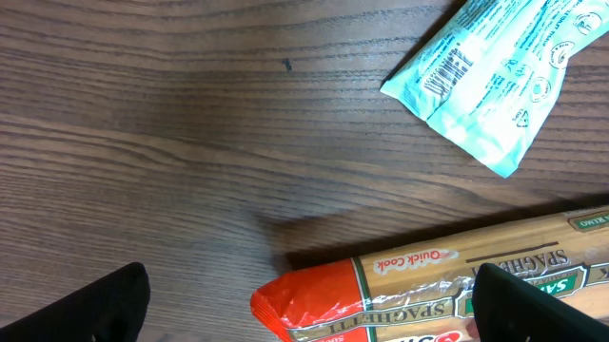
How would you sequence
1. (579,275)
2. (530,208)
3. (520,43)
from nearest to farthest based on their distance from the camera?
(520,43)
(579,275)
(530,208)

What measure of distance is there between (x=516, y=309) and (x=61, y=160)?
0.821 feet

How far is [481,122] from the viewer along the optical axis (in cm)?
16.5

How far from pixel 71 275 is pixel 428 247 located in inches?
10.20

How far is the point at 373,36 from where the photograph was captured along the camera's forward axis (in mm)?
176

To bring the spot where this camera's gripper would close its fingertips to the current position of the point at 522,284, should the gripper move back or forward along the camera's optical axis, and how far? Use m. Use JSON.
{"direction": "back", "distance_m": 0.021}

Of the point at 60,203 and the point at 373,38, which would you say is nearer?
the point at 373,38

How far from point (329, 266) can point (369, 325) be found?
42 millimetres

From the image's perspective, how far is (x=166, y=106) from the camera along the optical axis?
190 millimetres

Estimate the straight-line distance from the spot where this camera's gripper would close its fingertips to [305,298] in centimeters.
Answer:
9.7

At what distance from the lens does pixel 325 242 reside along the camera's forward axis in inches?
8.66

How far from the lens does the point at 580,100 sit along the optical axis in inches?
7.36

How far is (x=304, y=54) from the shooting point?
180 mm

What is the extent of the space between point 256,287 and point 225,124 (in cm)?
12.4

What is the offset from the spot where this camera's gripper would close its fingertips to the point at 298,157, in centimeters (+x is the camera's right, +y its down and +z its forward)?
(-0.4, -4.3, 10.4)

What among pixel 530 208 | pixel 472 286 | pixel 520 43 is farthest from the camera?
pixel 530 208

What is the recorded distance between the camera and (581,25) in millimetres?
151

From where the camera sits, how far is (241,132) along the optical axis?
0.639ft

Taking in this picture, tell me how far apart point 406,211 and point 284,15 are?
14.6 centimetres

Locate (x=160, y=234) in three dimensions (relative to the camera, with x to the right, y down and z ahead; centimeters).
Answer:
(-10.3, 4.4, 21.9)

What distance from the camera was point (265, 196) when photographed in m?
0.209

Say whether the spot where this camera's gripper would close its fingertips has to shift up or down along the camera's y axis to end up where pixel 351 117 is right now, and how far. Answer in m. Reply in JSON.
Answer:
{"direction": "up", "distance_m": 0.067}

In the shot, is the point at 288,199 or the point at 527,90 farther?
the point at 288,199

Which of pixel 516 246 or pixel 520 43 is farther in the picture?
pixel 516 246

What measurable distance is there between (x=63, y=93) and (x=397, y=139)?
0.208 m

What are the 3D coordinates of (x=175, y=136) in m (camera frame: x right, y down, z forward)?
(-0.083, -0.023, 0.196)

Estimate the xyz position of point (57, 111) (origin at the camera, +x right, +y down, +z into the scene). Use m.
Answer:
(-0.155, -0.038, 0.191)
